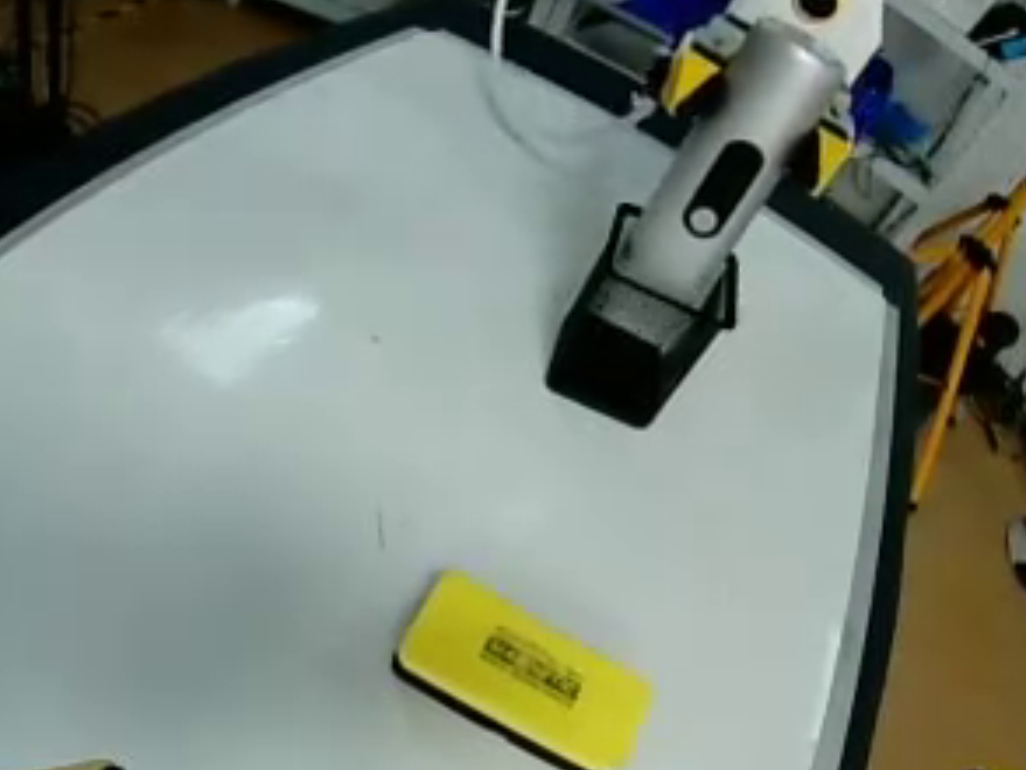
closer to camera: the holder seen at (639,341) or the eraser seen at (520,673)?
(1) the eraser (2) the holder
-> 1
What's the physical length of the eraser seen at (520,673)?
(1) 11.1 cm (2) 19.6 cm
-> 1
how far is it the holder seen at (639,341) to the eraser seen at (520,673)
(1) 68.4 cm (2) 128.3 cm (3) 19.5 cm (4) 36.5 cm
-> 3
